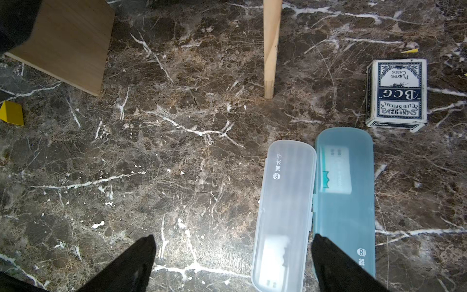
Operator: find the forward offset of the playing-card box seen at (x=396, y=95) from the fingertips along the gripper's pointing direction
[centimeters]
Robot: 18.4 cm
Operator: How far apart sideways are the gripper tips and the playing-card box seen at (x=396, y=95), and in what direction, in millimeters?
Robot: 238 mm to the right
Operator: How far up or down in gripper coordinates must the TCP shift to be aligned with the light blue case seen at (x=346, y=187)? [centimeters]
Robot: 6.3 cm down
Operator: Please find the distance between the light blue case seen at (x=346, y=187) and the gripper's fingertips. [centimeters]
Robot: 22.0 cm
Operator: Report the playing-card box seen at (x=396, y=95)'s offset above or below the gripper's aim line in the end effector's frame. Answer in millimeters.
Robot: 49 mm up
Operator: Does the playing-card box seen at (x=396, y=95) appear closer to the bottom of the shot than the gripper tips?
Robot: no
